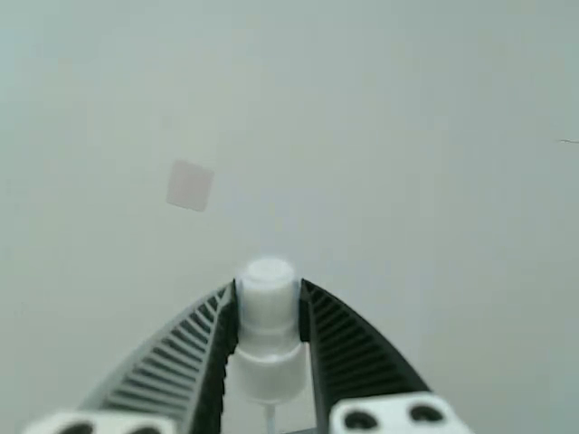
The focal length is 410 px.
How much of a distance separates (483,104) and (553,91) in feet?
0.313

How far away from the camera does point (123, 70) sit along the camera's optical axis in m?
0.476

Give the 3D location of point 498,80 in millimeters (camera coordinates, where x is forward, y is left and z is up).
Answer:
(560, -287, 188)

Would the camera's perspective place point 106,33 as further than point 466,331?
No

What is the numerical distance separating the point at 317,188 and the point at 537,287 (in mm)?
385

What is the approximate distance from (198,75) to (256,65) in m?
0.074

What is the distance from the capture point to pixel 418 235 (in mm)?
599

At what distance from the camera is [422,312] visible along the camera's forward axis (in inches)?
24.38

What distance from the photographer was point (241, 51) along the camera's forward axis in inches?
20.27

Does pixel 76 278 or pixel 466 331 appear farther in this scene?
pixel 466 331

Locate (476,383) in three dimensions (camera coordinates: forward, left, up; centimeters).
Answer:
(65.5, -30.1, -26.5)

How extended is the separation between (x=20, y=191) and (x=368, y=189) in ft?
1.384

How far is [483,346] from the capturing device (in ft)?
2.129

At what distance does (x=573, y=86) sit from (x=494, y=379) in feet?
1.500

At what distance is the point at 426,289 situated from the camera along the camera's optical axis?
615mm

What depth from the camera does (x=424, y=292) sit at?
61.5 centimetres

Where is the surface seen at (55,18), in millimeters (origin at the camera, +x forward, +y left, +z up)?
(432, 246, 212)

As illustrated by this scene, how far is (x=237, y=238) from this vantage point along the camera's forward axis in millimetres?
569

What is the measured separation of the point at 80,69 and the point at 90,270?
0.227 metres

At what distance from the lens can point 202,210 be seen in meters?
0.550
